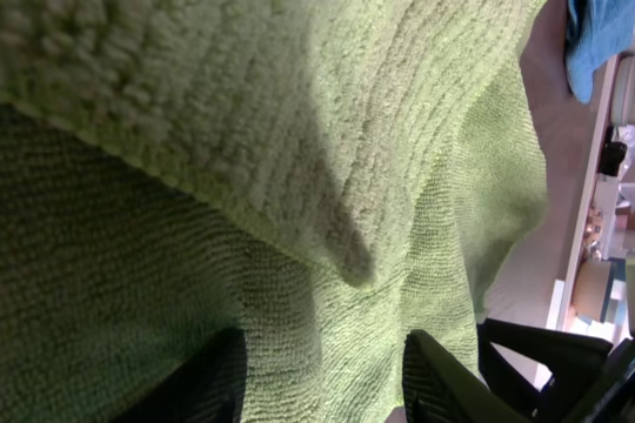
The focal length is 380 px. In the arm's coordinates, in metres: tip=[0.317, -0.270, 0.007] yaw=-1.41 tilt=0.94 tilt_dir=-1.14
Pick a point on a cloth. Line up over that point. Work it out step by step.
Cloth: pixel (323, 382)
Spot straight below the gripper: (283, 331)
Offset right in the picture ≈ 0.017 m
Offset up in the picture ≈ -0.025 m
Picture right, in the arm's axes = (cos(yaw), sin(yaw)) = (cos(-1.41), sin(-1.41)) = (0.160, -0.987)
Picture up, in the arm's axes = (-sin(yaw), cos(yaw)) = (0.987, 0.160)
Move = offset right × picture right + offset up × picture up = 0.017 × (0.160, -0.987) + (-0.025) × (0.987, 0.160) = (-0.022, -0.021) m
New position = tip + move = (0.317, -0.270) + (-0.022, -0.021) = (0.295, -0.291) m
Distance to move = √((-0.022)² + (-0.021)²) = 0.030 m
Lined up already (within 0.02 m)? 0.030 ≥ 0.02, so no
